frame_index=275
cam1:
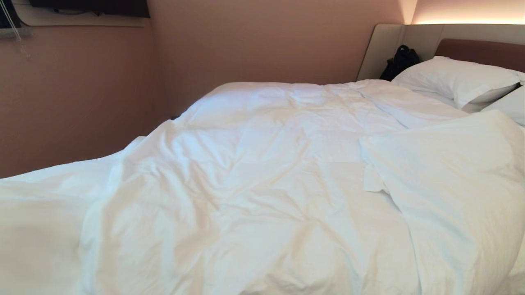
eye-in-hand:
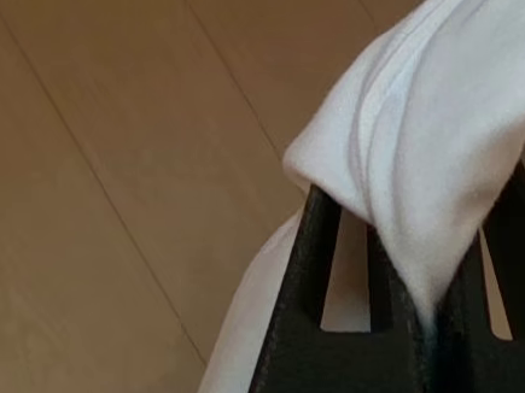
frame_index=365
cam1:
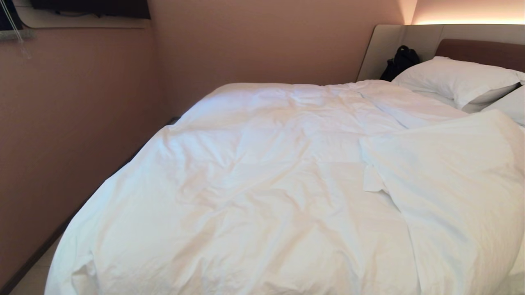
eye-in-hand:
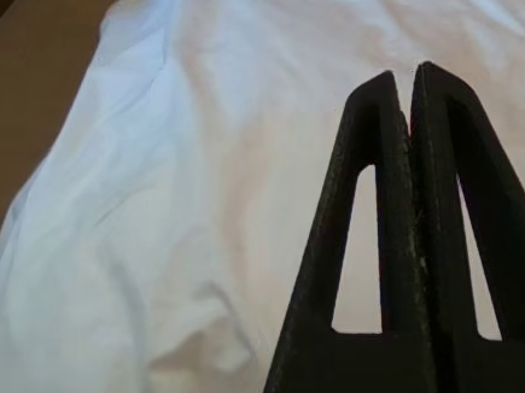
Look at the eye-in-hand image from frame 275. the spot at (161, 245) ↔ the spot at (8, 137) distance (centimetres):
21.1
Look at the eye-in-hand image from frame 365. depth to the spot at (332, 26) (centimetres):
67.0
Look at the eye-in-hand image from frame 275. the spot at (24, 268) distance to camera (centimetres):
90.2
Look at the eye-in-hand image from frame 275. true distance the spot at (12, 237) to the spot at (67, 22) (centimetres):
26.0
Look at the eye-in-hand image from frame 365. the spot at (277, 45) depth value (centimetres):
63.4
